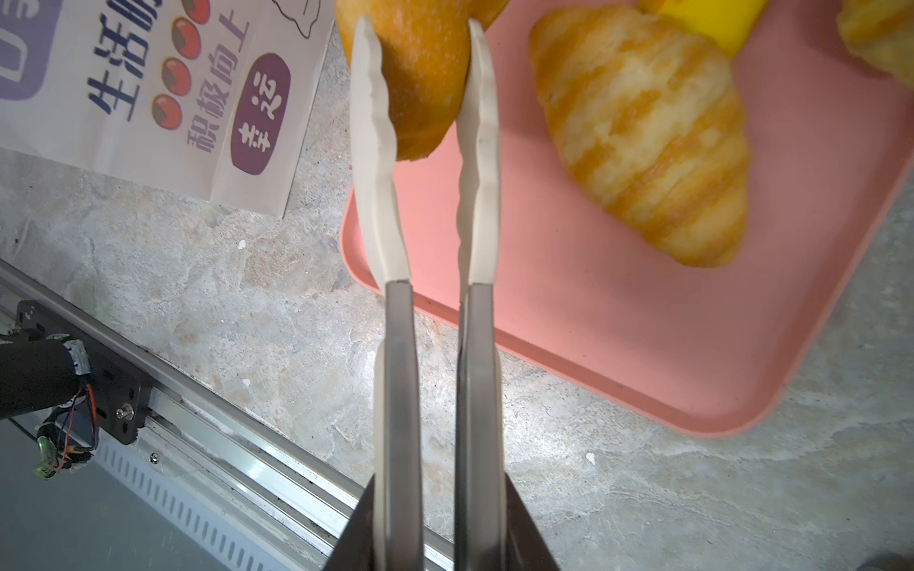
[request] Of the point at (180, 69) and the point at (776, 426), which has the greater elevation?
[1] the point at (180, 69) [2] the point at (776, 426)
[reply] 1
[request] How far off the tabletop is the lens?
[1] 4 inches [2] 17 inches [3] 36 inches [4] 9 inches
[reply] 4
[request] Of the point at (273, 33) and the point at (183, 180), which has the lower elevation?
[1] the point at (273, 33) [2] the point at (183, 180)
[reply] 1
